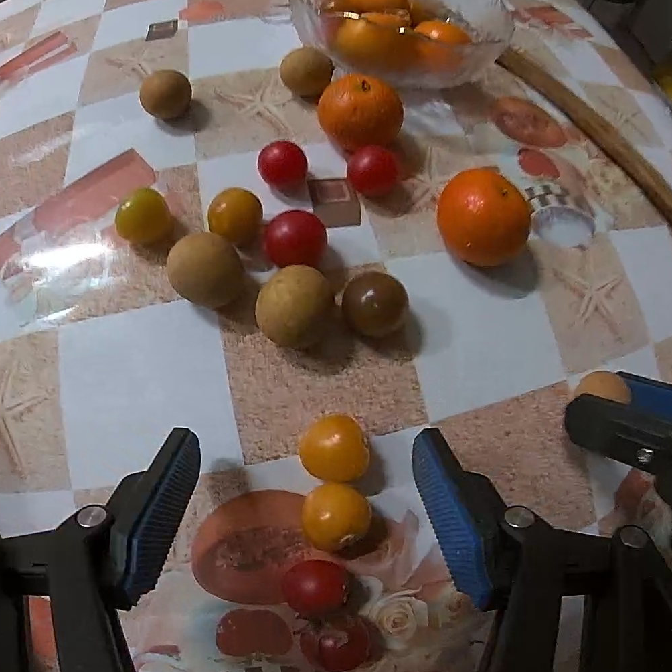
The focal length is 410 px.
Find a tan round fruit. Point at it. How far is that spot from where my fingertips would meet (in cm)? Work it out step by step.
Where the fingertips would meet: pixel (304, 435), depth ~ 13.1 cm
Tan round fruit: pixel (206, 274), depth ~ 13.2 cm
Ahead = object depth - fingertip depth = 13.2 - 13.1 = 0.1 cm
Right of the fingertips ~ -3.2 cm
Down from the fingertips ~ -5.2 cm
Straight-line distance = sqrt(ahead**2 + right**2 + down**2) = sqrt(0.1**2 + (-3.2)**2 + (-5.2)**2) = 6.1 cm
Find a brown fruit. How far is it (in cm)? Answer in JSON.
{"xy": [165, 96], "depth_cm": 16.0}
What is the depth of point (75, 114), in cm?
17.8
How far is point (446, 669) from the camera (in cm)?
11.0
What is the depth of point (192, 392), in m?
0.14
